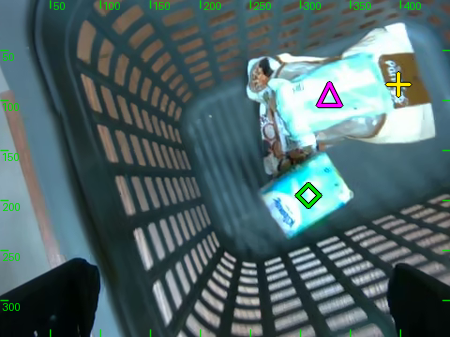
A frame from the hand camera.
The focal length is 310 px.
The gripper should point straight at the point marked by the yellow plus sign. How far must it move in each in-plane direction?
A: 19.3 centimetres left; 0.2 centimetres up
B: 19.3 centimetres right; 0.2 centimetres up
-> B
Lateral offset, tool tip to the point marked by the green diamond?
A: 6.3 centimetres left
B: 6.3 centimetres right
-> B
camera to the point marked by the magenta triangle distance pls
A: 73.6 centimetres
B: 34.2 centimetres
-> B
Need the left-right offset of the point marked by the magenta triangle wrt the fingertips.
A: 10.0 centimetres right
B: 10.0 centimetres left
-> A
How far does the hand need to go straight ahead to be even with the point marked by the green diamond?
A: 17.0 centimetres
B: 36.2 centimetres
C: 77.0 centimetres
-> A
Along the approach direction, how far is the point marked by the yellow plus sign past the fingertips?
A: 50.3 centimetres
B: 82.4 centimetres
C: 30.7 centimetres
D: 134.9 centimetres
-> C
